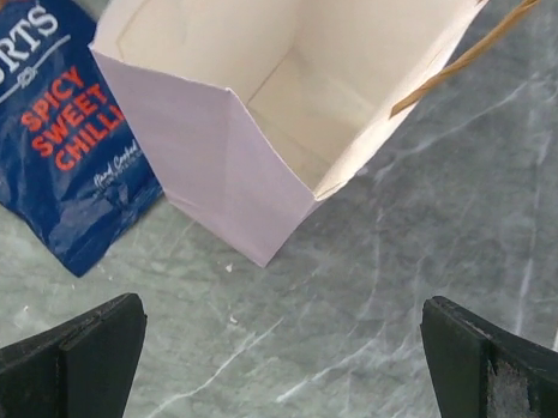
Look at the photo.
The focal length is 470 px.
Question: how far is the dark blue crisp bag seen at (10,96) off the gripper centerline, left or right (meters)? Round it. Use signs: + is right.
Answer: -0.19

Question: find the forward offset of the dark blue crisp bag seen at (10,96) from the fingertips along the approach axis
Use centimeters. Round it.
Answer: 18

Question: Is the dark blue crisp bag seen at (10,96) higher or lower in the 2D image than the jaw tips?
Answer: higher

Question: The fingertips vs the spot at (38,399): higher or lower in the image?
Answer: higher

